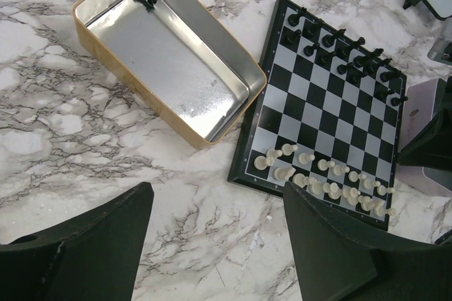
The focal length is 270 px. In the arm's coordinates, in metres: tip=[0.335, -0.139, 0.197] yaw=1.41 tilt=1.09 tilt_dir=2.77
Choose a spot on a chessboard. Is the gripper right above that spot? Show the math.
Chessboard: at (324, 111)
Where the gripper would land: (163, 195)
Gap right in the picture ≈ 0.226 m
Gap up in the picture ≈ 0.126 m
Picture right, in the arm's axes = (cos(yaw), sin(yaw)) = (cos(1.41), sin(1.41)) = (0.160, 0.987)
Picture up, in the arm's axes = (-sin(yaw), cos(yaw)) = (-0.987, 0.160)
Move = gap right * picture right + gap up * picture up = 0.226 * (0.160, 0.987) + 0.126 * (-0.987, 0.160) = (-0.088, 0.243) m
Target = tip + move = (0.335, -0.139) + (-0.088, 0.243) = (0.247, 0.104) m
Length of the move = sqrt((-0.088)^2 + 0.243^2) = 0.258 m
Lined up (within 0.02 m)? 0.258 >= 0.02, so no
